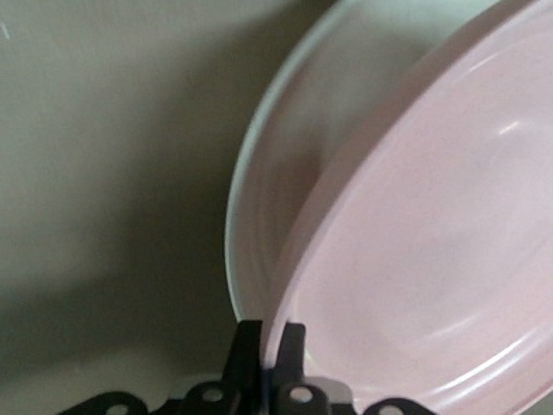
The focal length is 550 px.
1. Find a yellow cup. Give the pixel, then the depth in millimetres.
This photo doesn't show any yellow cup.
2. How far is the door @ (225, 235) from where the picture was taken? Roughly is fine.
I can't answer that: there isn't a door in the photo.
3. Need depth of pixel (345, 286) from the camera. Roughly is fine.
That's 188 millimetres.
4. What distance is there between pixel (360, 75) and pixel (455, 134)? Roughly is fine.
Straight line: 42 millimetres.
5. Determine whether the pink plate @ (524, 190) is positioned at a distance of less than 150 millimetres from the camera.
No.
